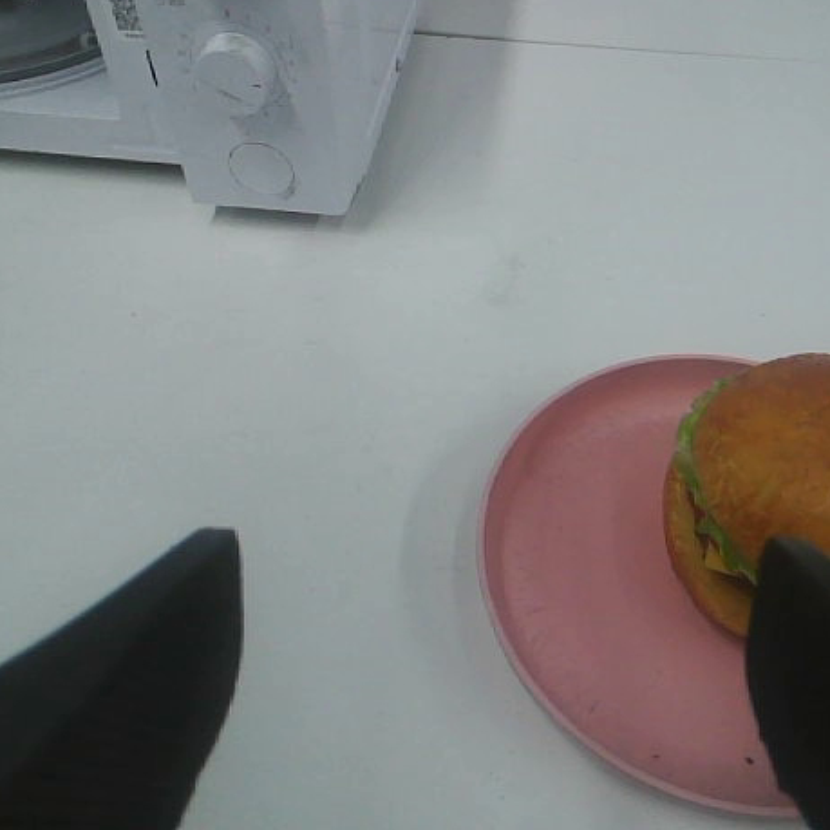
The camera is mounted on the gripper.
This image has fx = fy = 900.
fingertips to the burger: 22.1 centimeters
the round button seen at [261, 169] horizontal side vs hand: left
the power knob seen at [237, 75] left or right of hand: left
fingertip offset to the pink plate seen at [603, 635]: 4.4 centimeters right / 16.6 centimeters down / 20.6 centimeters forward
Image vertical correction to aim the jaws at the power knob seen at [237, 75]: up
